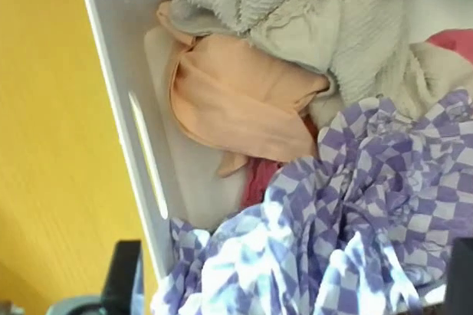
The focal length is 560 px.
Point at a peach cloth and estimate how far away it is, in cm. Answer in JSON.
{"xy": [244, 91], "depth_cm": 44.8}
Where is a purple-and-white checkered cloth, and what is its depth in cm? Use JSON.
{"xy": [287, 285], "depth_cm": 32.4}
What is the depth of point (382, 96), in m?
0.443
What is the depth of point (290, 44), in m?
0.408
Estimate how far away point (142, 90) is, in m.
0.468
